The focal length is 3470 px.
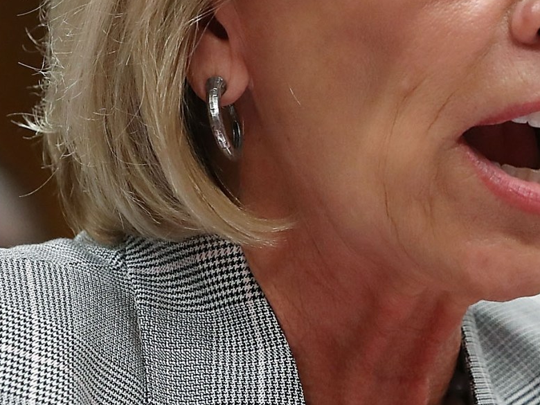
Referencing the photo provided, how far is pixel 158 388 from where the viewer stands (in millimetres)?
2417

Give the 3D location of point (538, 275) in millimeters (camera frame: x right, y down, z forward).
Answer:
(188, 51, 2419)

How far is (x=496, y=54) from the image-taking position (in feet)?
7.86

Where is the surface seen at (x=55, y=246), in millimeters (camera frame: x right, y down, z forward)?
(-158, 32, 2566)

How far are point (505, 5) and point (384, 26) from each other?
0.28 ft

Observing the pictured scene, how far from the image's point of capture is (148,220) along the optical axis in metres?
2.63

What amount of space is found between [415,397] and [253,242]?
0.24 meters

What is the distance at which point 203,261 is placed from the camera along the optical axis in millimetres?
2555

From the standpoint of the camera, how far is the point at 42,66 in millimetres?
3003

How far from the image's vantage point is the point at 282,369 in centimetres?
243

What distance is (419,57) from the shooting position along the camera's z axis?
2389mm

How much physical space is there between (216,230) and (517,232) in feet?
0.80

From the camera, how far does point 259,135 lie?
2636 mm

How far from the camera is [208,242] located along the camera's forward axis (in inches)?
101

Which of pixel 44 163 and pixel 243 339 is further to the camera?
pixel 44 163

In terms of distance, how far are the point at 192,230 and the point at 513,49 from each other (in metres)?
0.32

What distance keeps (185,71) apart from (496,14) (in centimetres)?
28

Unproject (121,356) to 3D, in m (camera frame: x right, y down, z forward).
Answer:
(-0.10, 0.11, 2.42)

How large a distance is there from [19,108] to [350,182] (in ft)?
22.4
